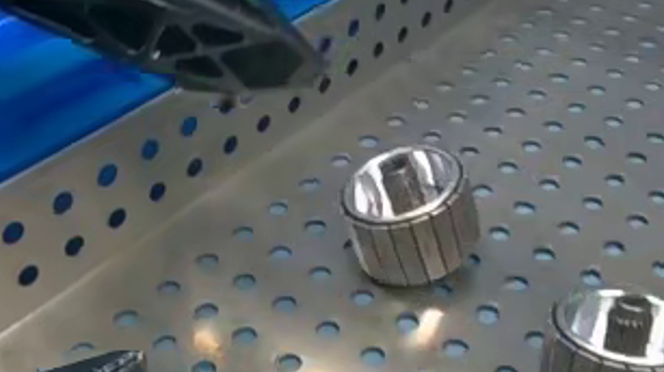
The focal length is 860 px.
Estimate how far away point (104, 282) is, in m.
0.258
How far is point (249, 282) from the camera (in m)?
0.258
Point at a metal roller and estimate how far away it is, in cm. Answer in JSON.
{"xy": [407, 200], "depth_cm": 25.6}
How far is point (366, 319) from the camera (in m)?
0.247
